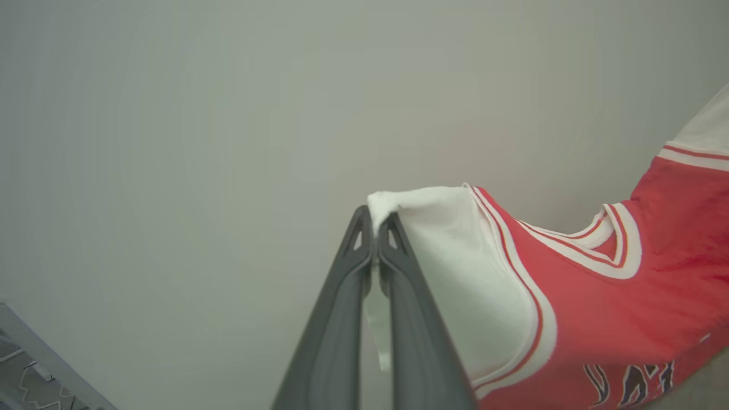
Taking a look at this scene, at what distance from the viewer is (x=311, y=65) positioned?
0.304 metres

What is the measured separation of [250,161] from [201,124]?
62mm

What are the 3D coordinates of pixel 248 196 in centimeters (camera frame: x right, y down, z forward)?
(-13.6, 0.1, 32.6)

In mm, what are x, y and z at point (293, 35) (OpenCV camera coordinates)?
(-75, -171, 292)

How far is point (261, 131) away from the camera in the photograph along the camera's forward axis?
0.309 metres

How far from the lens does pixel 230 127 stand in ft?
0.989

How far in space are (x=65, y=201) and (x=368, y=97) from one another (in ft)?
1.146

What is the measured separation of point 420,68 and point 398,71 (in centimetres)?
2.8

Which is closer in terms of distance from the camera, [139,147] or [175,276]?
[139,147]

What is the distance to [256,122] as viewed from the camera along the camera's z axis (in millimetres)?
306

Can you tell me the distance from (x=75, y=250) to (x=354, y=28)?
0.402 m

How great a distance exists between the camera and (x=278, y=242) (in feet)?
1.169

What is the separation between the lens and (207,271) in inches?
13.37

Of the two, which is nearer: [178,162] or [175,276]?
[178,162]

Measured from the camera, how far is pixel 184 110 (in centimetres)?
28.8

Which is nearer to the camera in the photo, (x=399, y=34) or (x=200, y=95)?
(x=200, y=95)

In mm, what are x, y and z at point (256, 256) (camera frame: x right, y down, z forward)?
(-136, 77, 353)

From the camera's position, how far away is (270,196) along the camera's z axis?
333mm

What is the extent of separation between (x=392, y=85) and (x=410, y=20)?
0.242ft

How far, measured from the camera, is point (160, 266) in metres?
0.323

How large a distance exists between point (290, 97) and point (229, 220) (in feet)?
0.525
